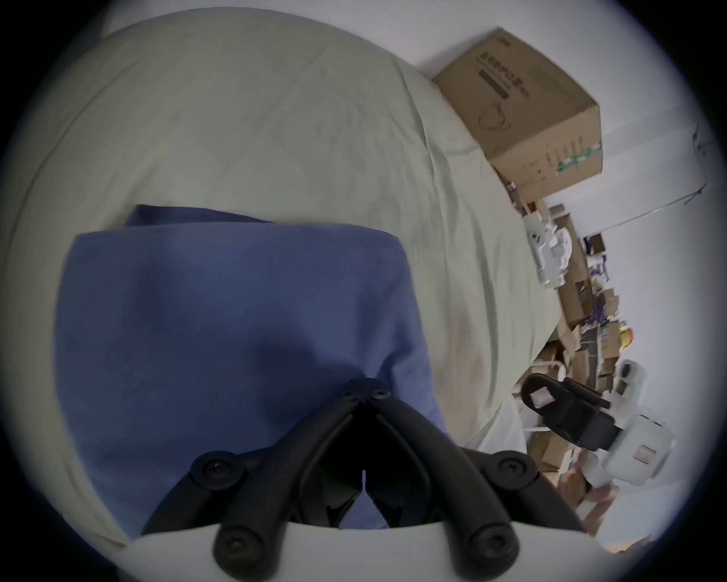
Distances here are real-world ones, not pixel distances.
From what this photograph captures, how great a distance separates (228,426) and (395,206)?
216mm

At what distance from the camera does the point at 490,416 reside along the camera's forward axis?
22.7cm

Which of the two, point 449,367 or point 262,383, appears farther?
point 449,367

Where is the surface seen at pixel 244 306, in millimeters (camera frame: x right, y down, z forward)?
(-64, 8, 105)

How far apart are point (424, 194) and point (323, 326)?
0.198 metres

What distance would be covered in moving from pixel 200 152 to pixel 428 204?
0.231m

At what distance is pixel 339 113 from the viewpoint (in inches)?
7.54

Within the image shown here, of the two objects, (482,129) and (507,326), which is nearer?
(507,326)

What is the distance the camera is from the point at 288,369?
110 mm

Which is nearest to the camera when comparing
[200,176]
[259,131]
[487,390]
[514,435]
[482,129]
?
[200,176]

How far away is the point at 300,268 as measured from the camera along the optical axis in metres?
0.125

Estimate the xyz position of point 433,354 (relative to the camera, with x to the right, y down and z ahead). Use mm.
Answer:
(62, 55, 180)

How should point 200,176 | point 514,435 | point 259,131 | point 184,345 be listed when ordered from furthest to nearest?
point 514,435 > point 259,131 > point 200,176 > point 184,345

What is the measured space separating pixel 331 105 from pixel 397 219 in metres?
0.166

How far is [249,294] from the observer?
107 millimetres

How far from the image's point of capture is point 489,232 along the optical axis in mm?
329

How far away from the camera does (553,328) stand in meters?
0.561

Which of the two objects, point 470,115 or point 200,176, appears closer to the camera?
point 200,176

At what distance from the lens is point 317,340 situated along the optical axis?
0.401 ft

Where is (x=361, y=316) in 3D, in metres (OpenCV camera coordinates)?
(-0.002, 0.016, 0.140)

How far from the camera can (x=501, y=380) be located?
252mm

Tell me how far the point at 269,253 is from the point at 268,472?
107 millimetres

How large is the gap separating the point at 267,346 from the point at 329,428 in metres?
0.060
